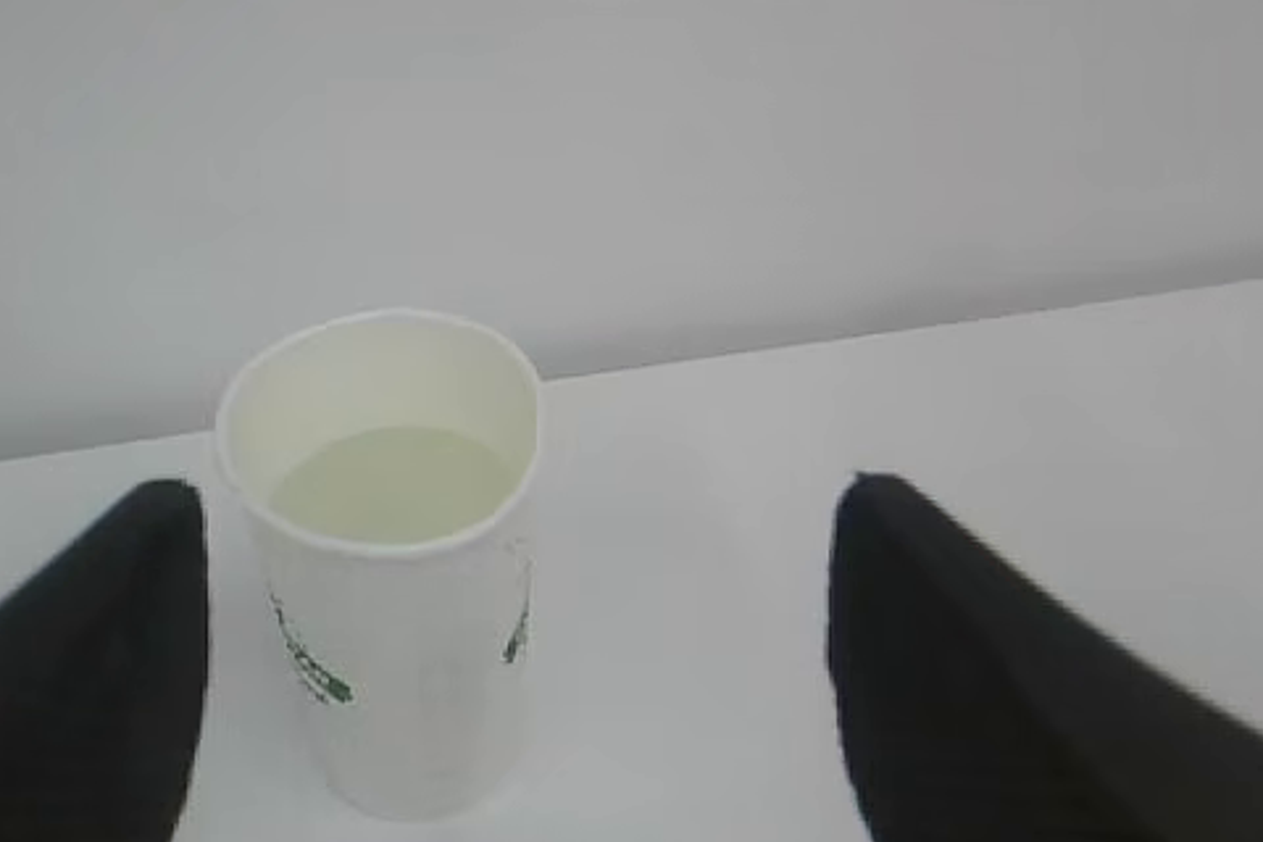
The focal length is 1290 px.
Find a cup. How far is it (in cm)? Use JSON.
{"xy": [403, 632], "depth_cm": 29.3}
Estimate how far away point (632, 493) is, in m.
0.453
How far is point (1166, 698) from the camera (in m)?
0.081
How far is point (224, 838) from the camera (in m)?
0.346
